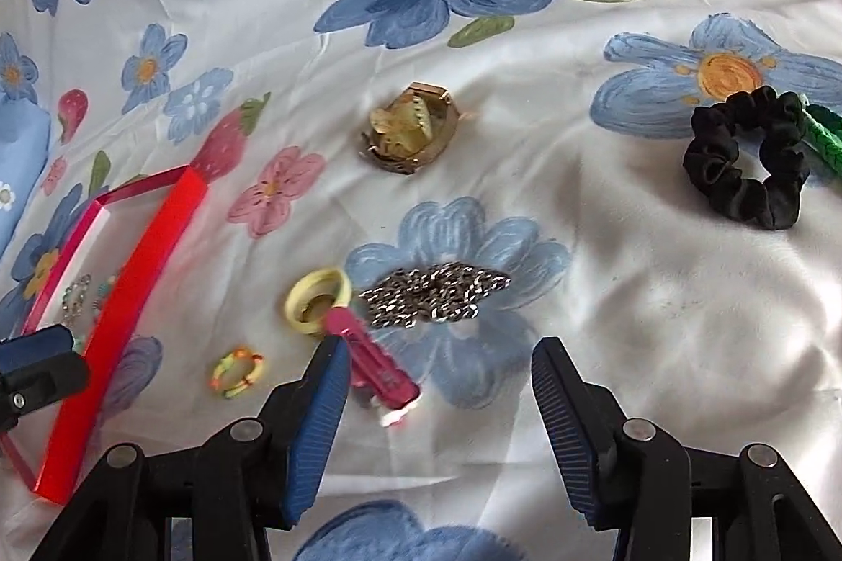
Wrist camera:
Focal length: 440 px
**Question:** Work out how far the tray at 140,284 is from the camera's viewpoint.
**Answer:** The tray at 140,284 lies at roughly 25.9 cm from the camera.

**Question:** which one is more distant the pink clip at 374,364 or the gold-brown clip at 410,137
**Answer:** When the pink clip at 374,364 and the gold-brown clip at 410,137 are compared by camera distance, the farther is the gold-brown clip.

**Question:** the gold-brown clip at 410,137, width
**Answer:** The real width of the gold-brown clip at 410,137 is roughly 6.0 cm.

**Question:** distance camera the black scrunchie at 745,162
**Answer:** Looking through the camera, the black scrunchie at 745,162 is about 15.8 cm away.

